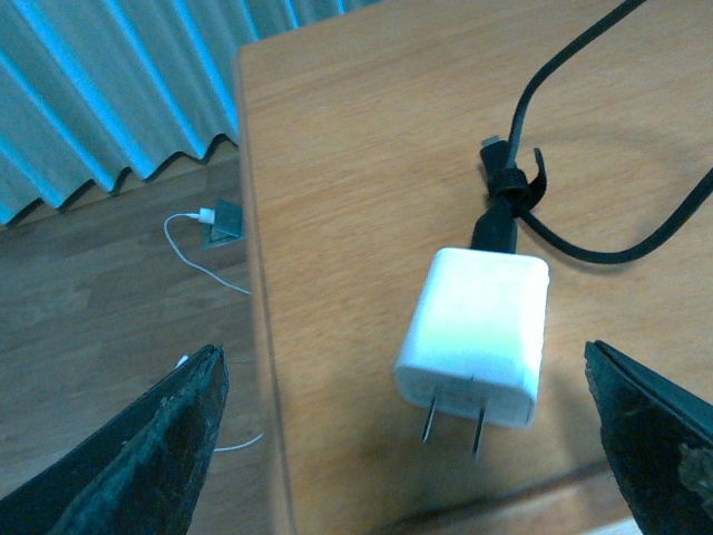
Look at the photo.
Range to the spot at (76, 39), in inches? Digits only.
40.1

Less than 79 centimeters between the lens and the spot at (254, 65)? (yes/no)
Yes.

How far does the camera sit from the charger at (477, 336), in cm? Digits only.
12.3

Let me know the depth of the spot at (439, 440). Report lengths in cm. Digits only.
13.6

